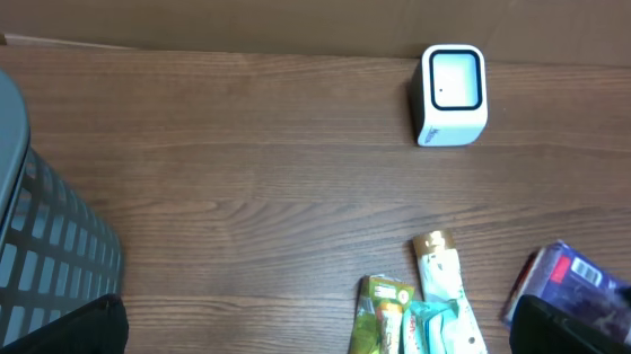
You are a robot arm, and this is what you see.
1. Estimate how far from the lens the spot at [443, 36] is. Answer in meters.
The camera is 0.578 m from the spot at [443, 36].
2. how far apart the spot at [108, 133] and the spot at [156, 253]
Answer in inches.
Roughly 7.7 in.
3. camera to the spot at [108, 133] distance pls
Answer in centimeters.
52.7 cm from the camera.
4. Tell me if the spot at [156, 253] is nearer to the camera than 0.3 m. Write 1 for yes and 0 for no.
0
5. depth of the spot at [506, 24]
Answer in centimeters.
It's about 55.3 cm away.
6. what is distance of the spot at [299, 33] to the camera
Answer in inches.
Somewhere near 22.9 in.
